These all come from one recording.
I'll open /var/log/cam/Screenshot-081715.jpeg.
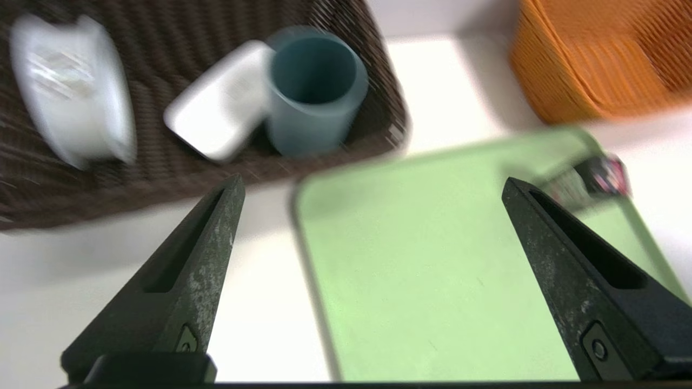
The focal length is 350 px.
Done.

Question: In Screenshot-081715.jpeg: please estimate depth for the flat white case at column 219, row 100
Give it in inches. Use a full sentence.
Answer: The flat white case at column 219, row 100 sits 12.2 inches from the camera.

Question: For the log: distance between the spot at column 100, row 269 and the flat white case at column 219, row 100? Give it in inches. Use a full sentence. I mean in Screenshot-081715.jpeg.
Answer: The vector from the spot at column 100, row 269 to the flat white case at column 219, row 100 has a length of 6.8 inches.

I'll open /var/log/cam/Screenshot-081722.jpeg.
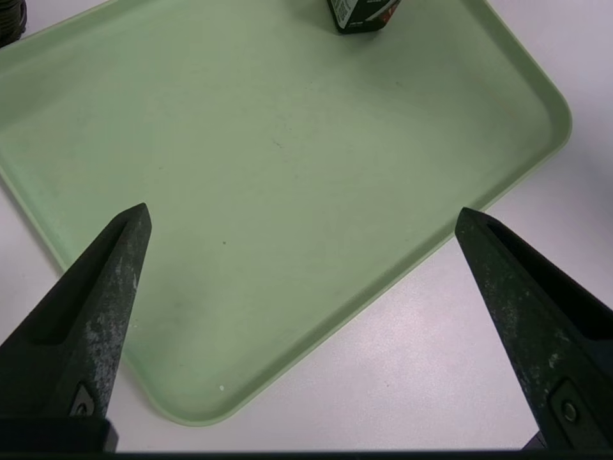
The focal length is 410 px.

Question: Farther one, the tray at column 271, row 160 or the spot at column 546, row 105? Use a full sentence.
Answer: Of the two, the tray at column 271, row 160 and the spot at column 546, row 105, the farther is the spot at column 546, row 105.

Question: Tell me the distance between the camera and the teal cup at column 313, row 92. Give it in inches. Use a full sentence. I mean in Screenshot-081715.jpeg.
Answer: The estimated depth of the teal cup at column 313, row 92 from the camera is 12.8 inches.

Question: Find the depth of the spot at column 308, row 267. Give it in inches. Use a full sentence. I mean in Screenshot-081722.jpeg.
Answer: The camera sees the spot at column 308, row 267 at a depth of 10.8 inches.

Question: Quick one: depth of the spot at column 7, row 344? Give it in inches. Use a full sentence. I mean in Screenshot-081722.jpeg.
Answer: In camera coordinates, the spot at column 7, row 344 has a depth of 2.7 inches.

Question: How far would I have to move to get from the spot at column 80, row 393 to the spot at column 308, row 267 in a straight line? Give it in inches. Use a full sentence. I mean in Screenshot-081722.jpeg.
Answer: The spot at column 308, row 267 lies at a distance from the spot at column 80, row 393 of about 8.2 inches.

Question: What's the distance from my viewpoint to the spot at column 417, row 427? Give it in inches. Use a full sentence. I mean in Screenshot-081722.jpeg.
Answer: Judging by eye, the spot at column 417, row 427 is 10.7 inches from the camera.

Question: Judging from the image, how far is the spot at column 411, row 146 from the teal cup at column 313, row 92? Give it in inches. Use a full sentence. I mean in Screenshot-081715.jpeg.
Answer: The distance from the spot at column 411, row 146 to the teal cup at column 313, row 92 is 5.1 inches.

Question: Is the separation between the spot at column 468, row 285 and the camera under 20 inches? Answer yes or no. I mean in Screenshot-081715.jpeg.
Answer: Yes

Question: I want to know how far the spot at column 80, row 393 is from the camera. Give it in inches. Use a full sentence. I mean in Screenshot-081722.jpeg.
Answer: Judging by eye, the spot at column 80, row 393 is 2.8 inches from the camera.

